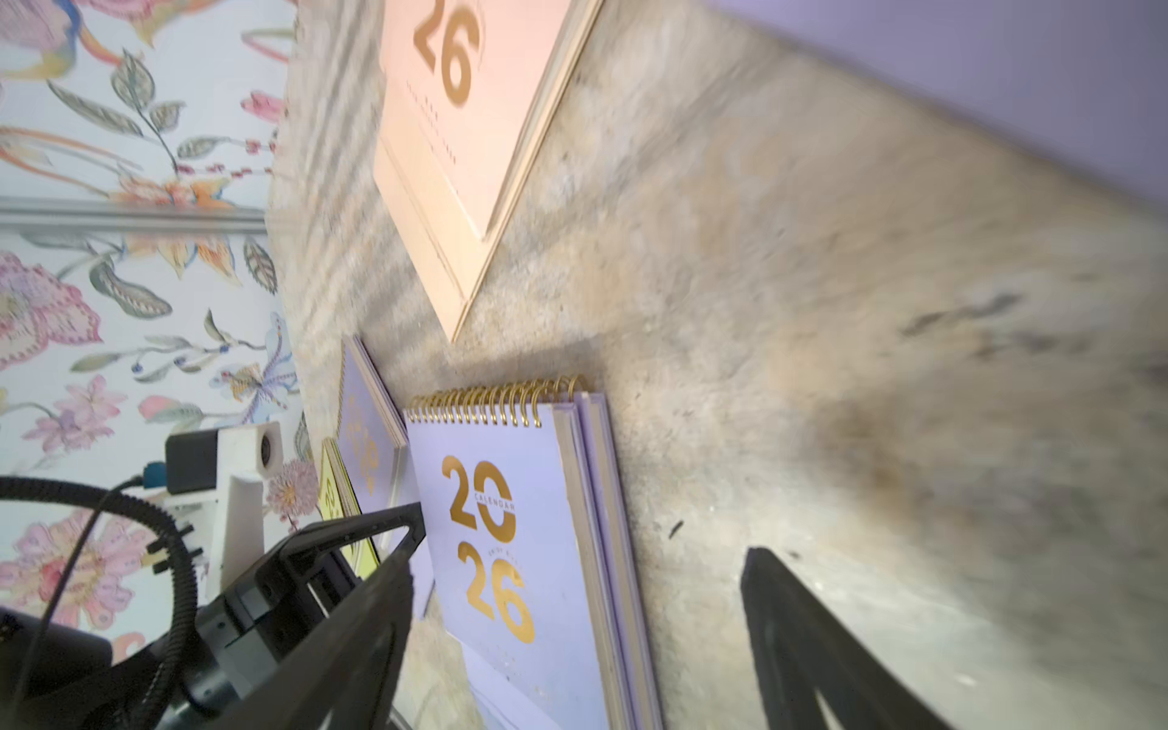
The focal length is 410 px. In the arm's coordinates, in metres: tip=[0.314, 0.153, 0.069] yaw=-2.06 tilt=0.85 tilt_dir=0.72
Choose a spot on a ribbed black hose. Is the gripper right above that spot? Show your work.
Ribbed black hose: at (119, 505)
Spot straight below the gripper: (708, 488)
Offset right in the picture ≈ -0.239 m
Offset up in the picture ≈ -0.048 m
Picture right, in the arm's axes = (cos(yaw), sin(yaw)) = (cos(-2.06), sin(-2.06)) = (-0.470, -0.883)
Picture up, in the arm's axes = (-sin(yaw), cos(yaw)) = (0.883, -0.470)
Move = offset right · picture right + offset up · picture up = -0.239 · (-0.470, -0.883) + (-0.048) · (0.883, -0.470) = (0.070, 0.234) m
Goal = tip + move = (0.314, 0.153) + (0.070, 0.234) = (0.384, 0.387) m
Distance to move = √(0.070² + 0.234²) = 0.244 m
Lined up (within 0.02 m)? 0.244 ≥ 0.02, so no
